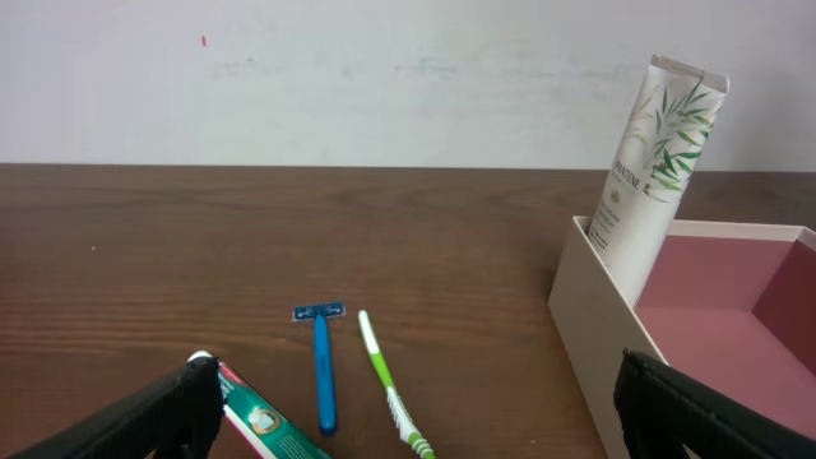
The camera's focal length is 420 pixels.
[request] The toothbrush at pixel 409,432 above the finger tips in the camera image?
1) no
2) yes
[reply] 1) no
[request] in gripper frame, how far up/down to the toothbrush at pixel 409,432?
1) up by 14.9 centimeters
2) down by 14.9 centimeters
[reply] 2) down by 14.9 centimeters
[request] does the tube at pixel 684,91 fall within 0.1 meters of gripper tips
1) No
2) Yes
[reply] 1) No
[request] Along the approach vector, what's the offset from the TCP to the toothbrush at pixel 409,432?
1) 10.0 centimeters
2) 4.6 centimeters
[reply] 1) 10.0 centimeters
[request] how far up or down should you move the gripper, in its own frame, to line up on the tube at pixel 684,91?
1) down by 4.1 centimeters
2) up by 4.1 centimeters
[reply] 2) up by 4.1 centimeters
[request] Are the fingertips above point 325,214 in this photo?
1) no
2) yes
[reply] 1) no
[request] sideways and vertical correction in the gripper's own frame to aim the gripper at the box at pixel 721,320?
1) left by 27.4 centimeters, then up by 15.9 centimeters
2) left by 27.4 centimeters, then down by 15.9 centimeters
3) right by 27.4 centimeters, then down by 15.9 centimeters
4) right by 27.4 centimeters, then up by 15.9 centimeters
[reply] 3) right by 27.4 centimeters, then down by 15.9 centimeters
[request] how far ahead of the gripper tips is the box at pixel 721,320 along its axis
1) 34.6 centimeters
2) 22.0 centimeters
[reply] 2) 22.0 centimeters
